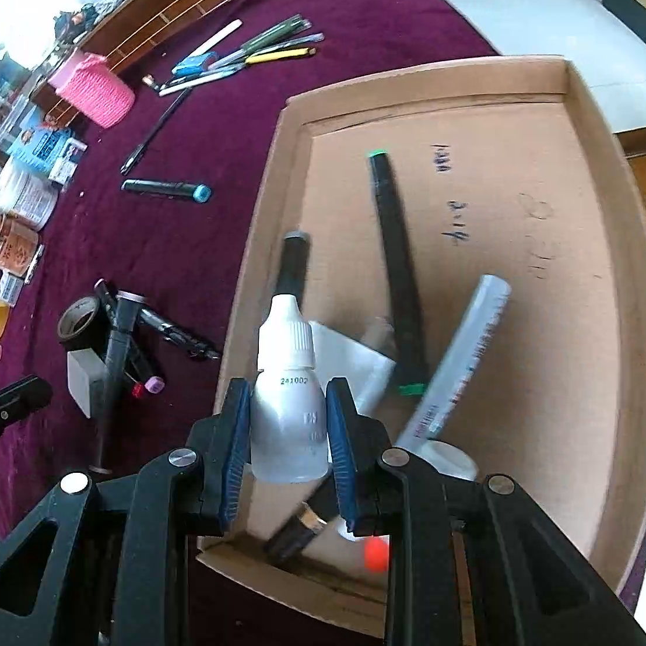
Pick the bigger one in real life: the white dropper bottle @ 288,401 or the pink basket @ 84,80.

The pink basket.

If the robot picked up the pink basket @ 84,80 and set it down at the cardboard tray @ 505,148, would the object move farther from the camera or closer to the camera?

Closer.

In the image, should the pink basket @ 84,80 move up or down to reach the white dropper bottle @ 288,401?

Down.

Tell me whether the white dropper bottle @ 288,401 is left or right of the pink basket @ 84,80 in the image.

Right.

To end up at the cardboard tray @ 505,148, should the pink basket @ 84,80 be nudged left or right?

Right.

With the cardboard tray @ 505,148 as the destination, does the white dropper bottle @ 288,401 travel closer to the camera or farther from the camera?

Farther.

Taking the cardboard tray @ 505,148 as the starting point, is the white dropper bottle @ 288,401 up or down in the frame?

Down.

